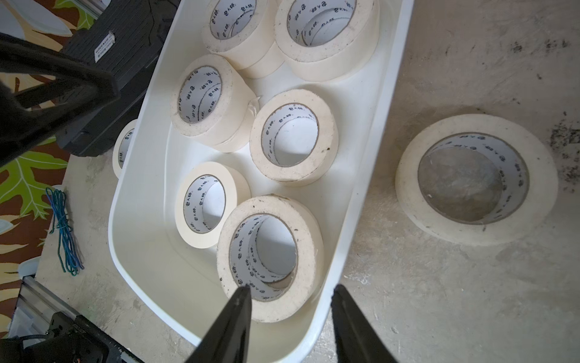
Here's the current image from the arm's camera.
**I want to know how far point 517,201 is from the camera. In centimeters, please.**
Looks like 17.4 centimeters.

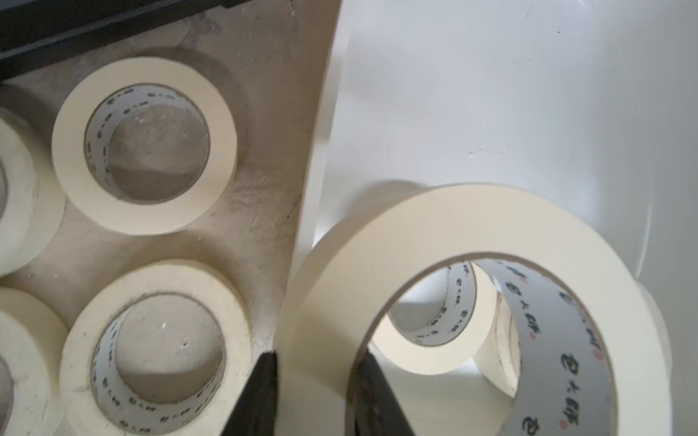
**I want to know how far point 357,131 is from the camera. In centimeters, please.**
Looks like 29.4 centimeters.

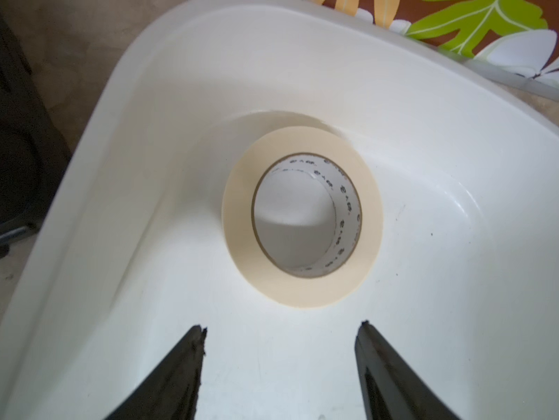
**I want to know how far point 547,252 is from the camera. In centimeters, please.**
Looks like 18.4 centimeters.

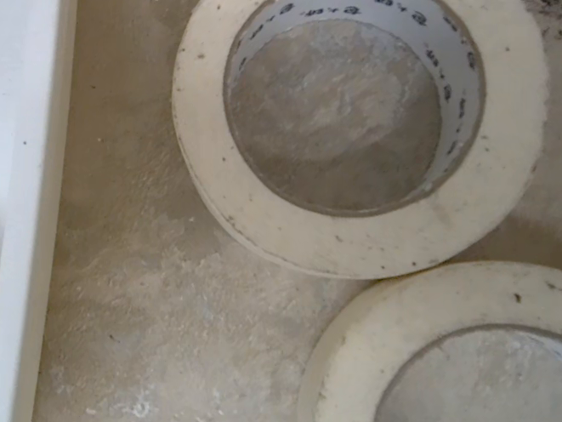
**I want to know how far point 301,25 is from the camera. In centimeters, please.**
Looks like 24.9 centimeters.

